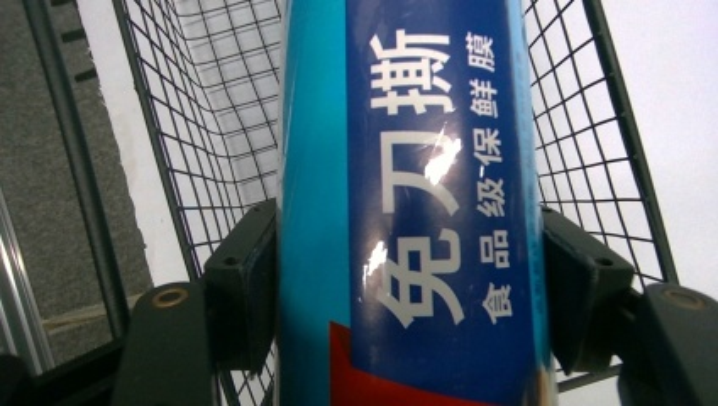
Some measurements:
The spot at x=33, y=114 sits 0.993 m from the camera.
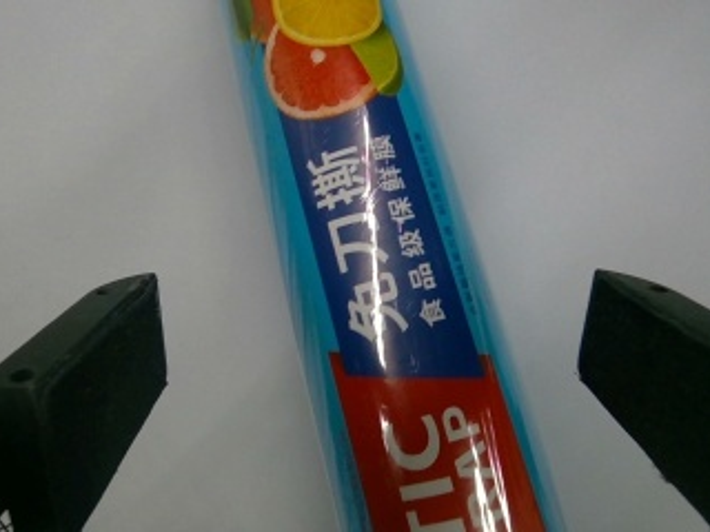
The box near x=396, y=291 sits 0.118 m from the camera.
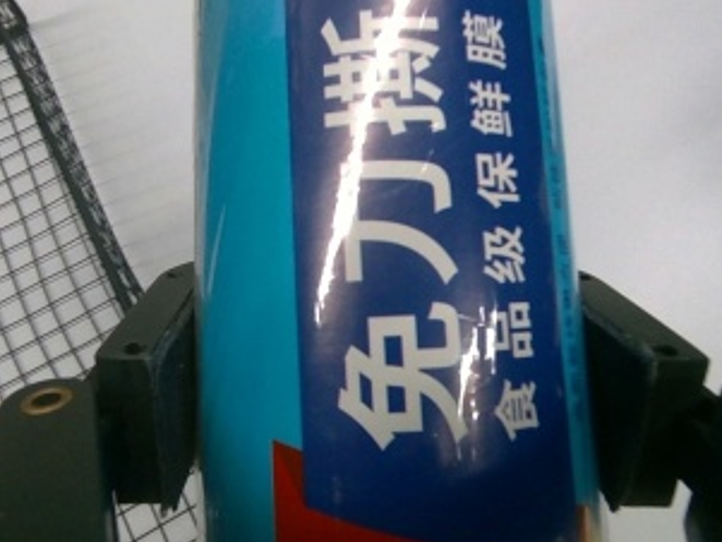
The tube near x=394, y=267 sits 0.063 m from the camera.
